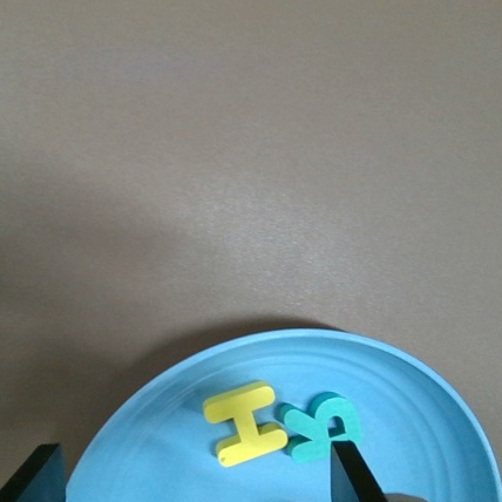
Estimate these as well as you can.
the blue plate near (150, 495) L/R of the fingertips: left
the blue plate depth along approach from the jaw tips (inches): 1.1
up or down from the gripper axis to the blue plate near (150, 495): down
